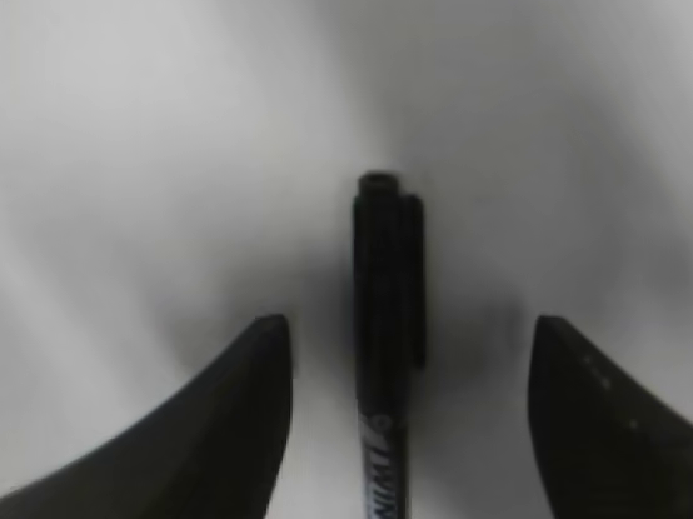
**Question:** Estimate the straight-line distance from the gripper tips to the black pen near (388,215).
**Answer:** 3.0 centimetres.

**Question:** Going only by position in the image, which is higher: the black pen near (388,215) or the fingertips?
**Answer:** The black pen near (388,215).

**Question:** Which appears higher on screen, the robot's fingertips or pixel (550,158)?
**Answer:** Pixel (550,158).

